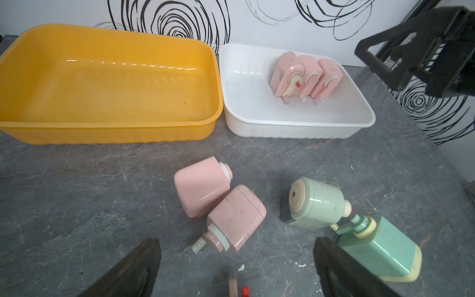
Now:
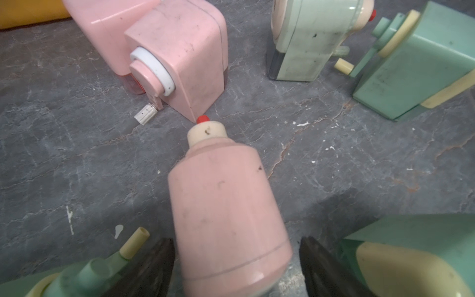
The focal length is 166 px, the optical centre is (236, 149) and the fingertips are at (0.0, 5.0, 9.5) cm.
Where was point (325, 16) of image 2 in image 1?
[324, 217]
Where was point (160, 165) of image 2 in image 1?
[200, 286]
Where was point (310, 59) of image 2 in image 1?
[312, 225]
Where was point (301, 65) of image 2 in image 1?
[305, 225]
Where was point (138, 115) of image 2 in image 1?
[195, 247]
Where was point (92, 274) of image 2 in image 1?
out of view
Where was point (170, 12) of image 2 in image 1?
[238, 207]
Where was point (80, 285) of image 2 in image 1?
out of view
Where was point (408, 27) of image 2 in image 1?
[370, 231]
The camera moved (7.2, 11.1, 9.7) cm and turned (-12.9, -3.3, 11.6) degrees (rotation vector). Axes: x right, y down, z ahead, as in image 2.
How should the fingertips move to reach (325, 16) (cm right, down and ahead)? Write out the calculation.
In image 1: (324, 217)
Lens distortion: small, but non-square pixels can throw off triangulation
Estimated depth ≈ 13.6 cm
Right of the camera ≈ 7.4 cm
Down from the camera ≈ -10.2 cm
Offset = (right, down, depth) - fingertips = (7.4, -10.2, 13.6) - (0.0, 5.0, 9.5) = (7.4, -15.2, 4.1) cm
Between the fingers? no
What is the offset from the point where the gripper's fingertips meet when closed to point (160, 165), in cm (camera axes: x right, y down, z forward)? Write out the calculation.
In image 1: (200, 286)
Lens distortion: small
With the camera's turn undone = (200, 286) rotated by (12.9, 3.3, -11.6) degrees = (235, 235)
Shift in x = 235 - 160 = 75 px
Pixels from centre = 235 - 236 = -1 px
Depth = (focal length · move right - pixels from centre · move ahead) / shift = (166 · 7.2 - (-1) · 9.7) / 75 = (1195.2 - (-9.7)) / 75 = 1204.9 / 75 = 16.1 cm
Right of the camera ≈ -7.3 cm
Down from the camera ≈ 1.4 cm
Offset = (right, down, depth) - fingertips = (-7.3, 1.4, 16.1) - (0.0, 5.0, 9.5) = (-7.3, -3.6, 6.6) cm
Between the fingers? no
